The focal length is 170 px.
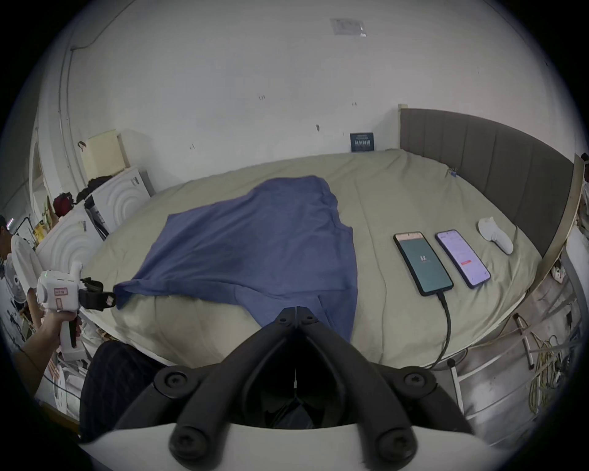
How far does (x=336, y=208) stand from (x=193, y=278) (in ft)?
1.310

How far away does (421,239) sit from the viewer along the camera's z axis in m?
0.327

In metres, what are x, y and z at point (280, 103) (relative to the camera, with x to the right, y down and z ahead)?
(-0.093, -0.880, 0.945)

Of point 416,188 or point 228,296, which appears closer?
point 228,296

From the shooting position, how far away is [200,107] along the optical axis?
3.065 feet

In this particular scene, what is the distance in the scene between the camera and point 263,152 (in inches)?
45.60

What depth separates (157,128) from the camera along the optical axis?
99.3 centimetres

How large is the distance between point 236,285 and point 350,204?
0.370m

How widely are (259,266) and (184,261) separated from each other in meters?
0.207

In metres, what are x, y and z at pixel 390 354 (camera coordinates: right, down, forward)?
(0.136, 0.168, 0.184)

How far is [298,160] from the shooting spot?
100.8 cm

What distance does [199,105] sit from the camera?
92.1 centimetres

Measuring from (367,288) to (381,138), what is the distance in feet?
3.977

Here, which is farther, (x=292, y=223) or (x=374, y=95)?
(x=374, y=95)

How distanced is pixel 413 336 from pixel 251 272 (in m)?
0.312

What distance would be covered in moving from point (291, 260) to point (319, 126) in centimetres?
106.5

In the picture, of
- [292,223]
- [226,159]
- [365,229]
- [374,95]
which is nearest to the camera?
[365,229]

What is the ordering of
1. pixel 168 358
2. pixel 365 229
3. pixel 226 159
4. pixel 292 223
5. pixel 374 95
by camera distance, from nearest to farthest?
pixel 168 358 → pixel 365 229 → pixel 292 223 → pixel 374 95 → pixel 226 159

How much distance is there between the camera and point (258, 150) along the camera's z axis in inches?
45.26

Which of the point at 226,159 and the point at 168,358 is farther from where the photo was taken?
the point at 226,159

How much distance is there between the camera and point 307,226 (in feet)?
1.391

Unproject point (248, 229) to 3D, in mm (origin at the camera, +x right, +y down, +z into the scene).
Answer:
(-124, -18, 458)

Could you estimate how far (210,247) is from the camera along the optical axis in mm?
413
